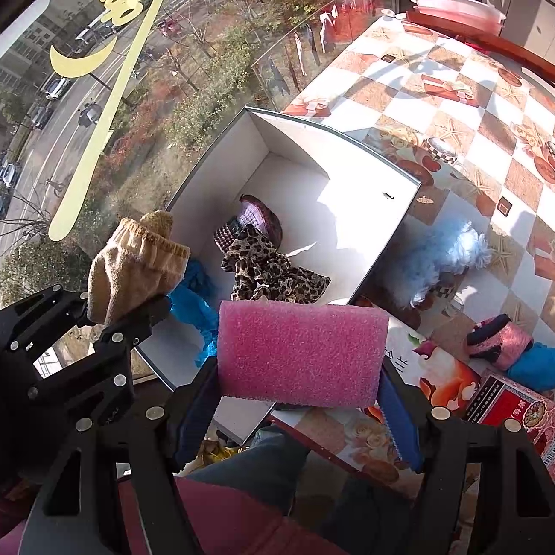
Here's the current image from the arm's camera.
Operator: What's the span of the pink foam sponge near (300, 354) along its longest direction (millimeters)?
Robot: I'd put the pink foam sponge near (300, 354) at 67 mm.
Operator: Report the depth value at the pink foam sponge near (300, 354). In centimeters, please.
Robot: Roughly 10.1 cm.
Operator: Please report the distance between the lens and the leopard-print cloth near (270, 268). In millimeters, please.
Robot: I'd say 258 mm.
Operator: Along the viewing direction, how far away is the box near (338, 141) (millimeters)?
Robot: That's 220 mm.
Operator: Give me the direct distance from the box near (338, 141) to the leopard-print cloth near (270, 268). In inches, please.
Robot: It comes to 5.6 in.
